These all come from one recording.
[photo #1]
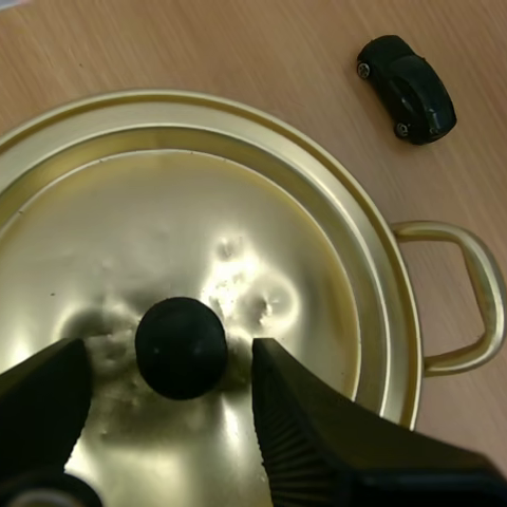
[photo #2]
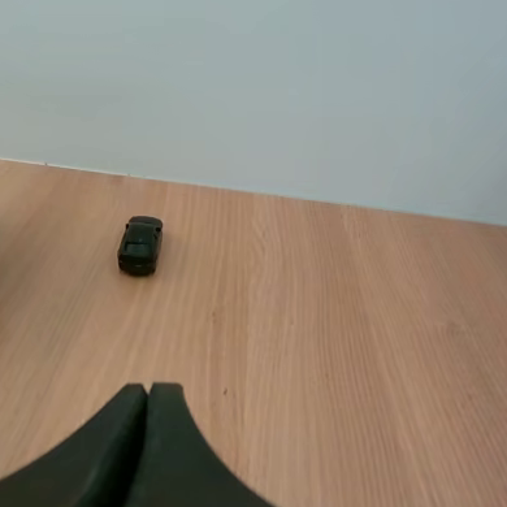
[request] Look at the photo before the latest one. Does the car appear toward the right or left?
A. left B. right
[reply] B. right
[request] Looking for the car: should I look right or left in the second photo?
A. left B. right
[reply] A. left
